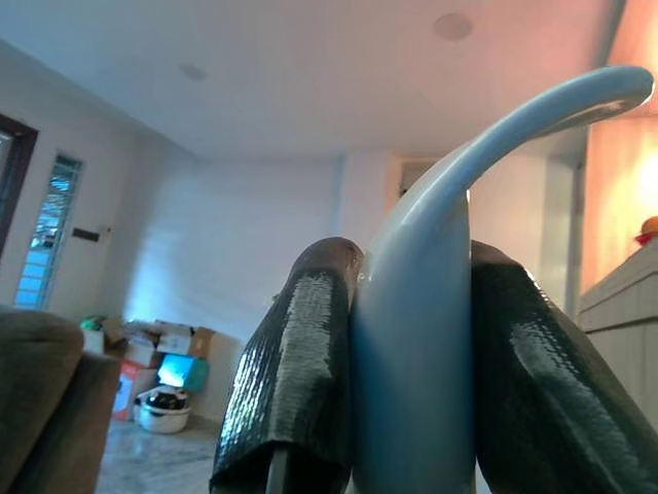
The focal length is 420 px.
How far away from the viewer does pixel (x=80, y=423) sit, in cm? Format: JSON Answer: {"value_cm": 90.9}
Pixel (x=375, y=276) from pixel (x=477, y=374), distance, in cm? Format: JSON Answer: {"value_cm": 2.3}
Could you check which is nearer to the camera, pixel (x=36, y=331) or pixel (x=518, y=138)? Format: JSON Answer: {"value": "pixel (x=518, y=138)"}
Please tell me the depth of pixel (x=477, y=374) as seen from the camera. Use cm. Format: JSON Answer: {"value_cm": 6.8}
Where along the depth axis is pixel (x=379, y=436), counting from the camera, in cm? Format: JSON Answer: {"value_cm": 6.6}
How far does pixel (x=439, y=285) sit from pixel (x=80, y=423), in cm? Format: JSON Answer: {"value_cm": 108.5}
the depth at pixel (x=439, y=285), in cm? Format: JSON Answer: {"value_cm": 6.7}
